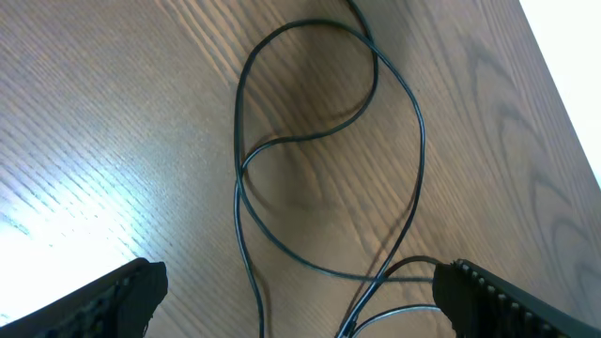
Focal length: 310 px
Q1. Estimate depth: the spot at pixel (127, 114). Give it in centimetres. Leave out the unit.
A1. 24.2

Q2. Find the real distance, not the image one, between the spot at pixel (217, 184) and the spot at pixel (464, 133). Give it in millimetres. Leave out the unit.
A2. 291

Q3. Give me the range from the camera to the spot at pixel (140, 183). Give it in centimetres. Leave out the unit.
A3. 25.1

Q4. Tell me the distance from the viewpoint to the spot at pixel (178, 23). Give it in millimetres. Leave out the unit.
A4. 248

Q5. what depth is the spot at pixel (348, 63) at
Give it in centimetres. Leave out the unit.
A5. 30.3

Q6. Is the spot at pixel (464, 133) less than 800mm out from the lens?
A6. Yes.

